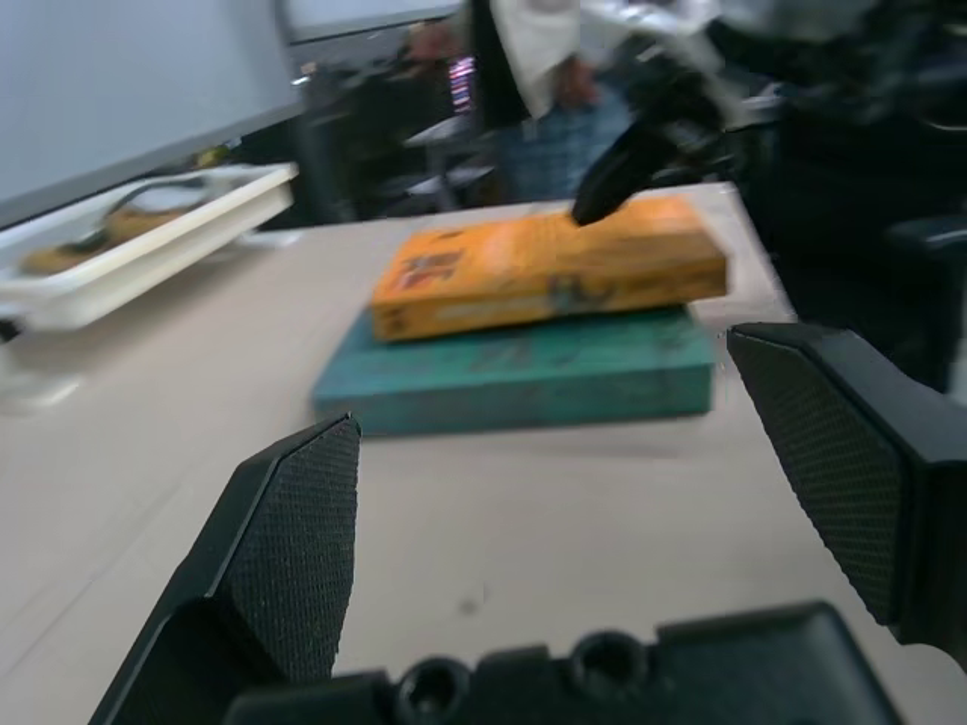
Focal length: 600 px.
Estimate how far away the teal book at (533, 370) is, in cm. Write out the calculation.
True span ≈ 21.4 cm
Endpoints: (322, 373), (712, 369)
Span in pixels = √((712 − 322)² + (373 − 369)²) = 390 px
Depth = focal length × true span / span in pixels = 600 × 21.4 / 390 = 32.9 cm
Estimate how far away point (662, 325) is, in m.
0.339
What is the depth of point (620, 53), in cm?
30.6
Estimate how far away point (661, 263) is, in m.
0.331
